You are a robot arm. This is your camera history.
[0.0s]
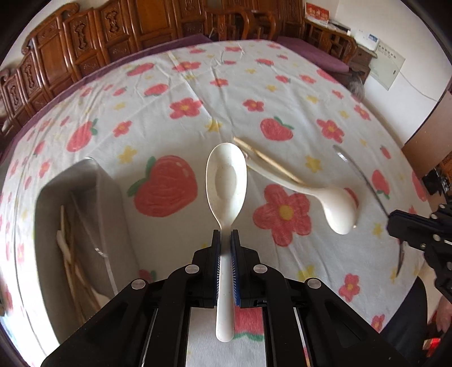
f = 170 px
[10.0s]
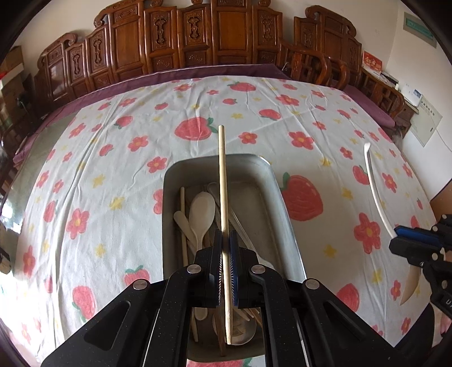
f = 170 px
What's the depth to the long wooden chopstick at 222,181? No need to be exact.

142 mm

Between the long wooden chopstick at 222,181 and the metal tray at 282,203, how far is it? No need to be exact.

68 mm

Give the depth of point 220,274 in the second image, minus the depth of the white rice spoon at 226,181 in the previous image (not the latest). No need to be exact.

-60 mm

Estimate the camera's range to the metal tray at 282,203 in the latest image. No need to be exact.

168 mm

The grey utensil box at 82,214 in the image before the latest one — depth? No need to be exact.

167 mm

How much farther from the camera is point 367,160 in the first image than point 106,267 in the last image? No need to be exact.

48 mm

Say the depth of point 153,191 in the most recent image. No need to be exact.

237 mm

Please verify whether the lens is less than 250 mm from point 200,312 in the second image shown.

yes

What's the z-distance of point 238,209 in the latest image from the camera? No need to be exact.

224 mm

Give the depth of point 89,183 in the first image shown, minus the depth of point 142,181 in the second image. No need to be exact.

-76 mm

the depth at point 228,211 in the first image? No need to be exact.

134 mm

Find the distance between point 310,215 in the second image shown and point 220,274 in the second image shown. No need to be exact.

185 mm

